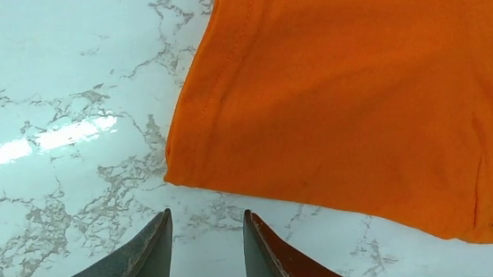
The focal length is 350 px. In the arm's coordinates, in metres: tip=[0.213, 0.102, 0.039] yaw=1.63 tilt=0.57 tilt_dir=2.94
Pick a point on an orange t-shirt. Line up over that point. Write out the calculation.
Orange t-shirt: at (340, 90)
Where the gripper would land: (196, 197)
Gap right in the image ≈ 0.069 m
Gap up in the image ≈ 0.053 m
Image right, in the arm's axes = (cos(yaw), sin(yaw)) = (cos(1.63), sin(1.63)) = (-0.059, 0.998)
Image up, in the arm's axes = (-sin(yaw), cos(yaw)) = (-0.998, -0.059)
Move = gap right * image right + gap up * image up = 0.069 * (-0.059, 0.998) + 0.053 * (-0.998, -0.059) = (-0.057, 0.066) m
Target = tip + move = (0.213, 0.102) + (-0.057, 0.066) = (0.156, 0.168) m
Distance to move = sqrt((-0.057)^2 + 0.066^2) = 0.087 m
Lined up before moving (within 0.02 m)? 0.087 >= 0.02, so no
